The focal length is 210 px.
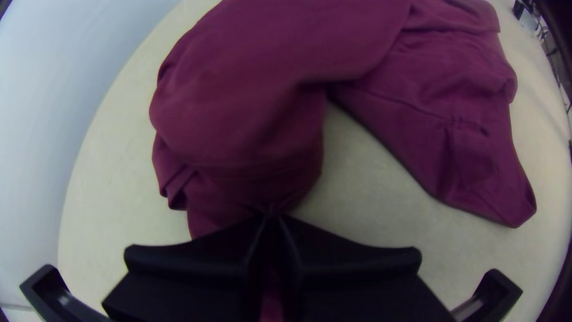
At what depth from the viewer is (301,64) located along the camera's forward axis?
100 millimetres

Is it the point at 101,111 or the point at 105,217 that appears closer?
the point at 105,217

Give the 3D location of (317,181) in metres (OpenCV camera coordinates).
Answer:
(0.027, 0.010, 0.116)

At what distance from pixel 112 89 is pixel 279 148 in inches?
11.15

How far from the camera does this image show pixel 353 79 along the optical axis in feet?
0.365

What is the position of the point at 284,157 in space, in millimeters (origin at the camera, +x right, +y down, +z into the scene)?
(6, -3, 91)

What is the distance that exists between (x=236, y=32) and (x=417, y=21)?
0.490ft

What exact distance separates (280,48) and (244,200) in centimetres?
8.5

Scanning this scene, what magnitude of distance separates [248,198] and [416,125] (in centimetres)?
10.5

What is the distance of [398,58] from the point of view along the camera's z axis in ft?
0.357

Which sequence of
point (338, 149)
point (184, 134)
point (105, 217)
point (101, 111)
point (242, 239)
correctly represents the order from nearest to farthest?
1. point (242, 239)
2. point (184, 134)
3. point (338, 149)
4. point (105, 217)
5. point (101, 111)

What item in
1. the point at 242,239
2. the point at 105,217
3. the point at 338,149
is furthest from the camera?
the point at 105,217

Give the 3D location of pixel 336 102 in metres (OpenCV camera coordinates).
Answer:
(0.043, -0.041, 0.126)

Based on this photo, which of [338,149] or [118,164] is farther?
[118,164]

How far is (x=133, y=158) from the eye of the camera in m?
0.163

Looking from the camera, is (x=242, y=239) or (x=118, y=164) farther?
(x=118, y=164)

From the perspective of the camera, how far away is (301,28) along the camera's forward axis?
107 mm

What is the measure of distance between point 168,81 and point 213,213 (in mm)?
89

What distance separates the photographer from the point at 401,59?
108 millimetres

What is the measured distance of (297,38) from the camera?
0.105 metres

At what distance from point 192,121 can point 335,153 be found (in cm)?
8.2

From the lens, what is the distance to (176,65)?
0.119 m

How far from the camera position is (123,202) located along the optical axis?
6.10 inches
